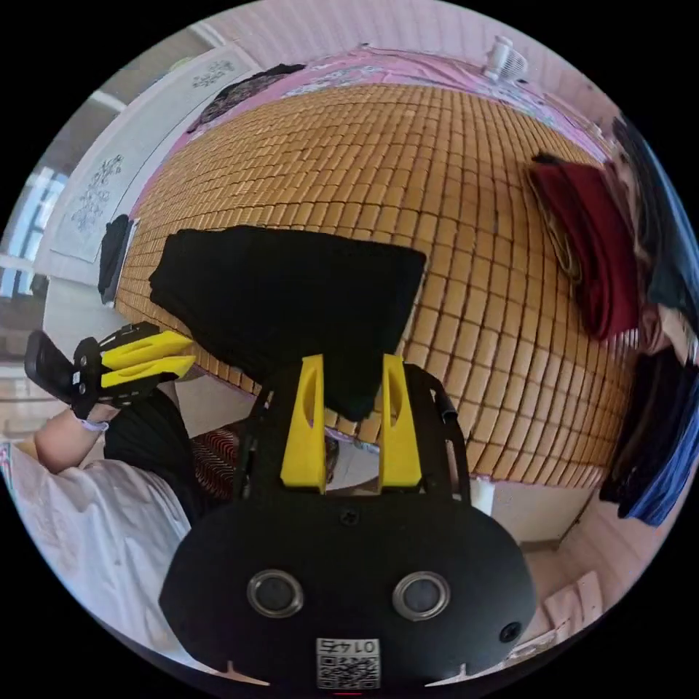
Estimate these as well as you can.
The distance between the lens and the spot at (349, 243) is 24.6 cm.
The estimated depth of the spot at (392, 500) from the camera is 4.7 cm.
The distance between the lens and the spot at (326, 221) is 26.5 cm.
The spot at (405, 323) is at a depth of 23.0 cm.
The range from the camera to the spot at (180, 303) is 32.0 cm.
